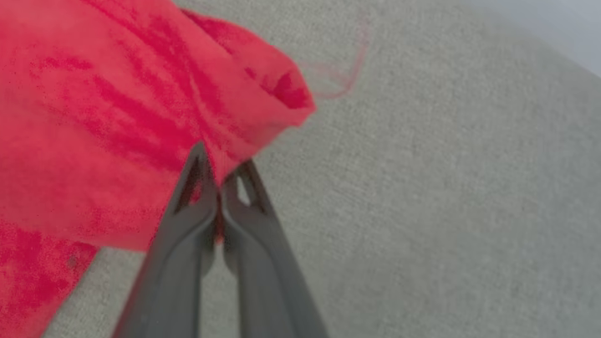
The estimated depth of the spot at 300,233 from the camera is 20.4 cm.
From the lens, the spot at 52,25 is about 15.8 cm away.
The spot at 408,51 lies at roughly 25.1 cm from the camera.
